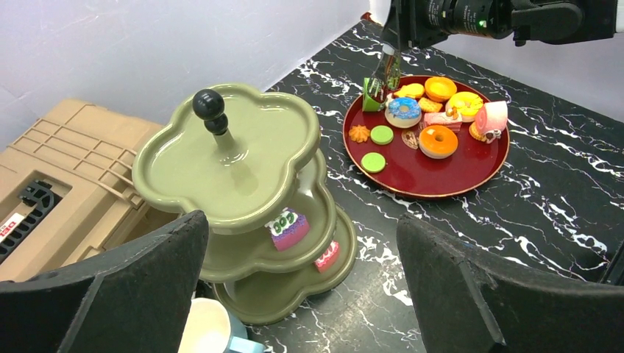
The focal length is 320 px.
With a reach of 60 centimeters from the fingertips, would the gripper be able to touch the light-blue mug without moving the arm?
yes

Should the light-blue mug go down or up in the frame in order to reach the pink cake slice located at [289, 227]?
up

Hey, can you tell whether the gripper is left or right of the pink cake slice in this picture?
right

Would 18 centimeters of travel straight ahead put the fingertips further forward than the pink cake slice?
yes

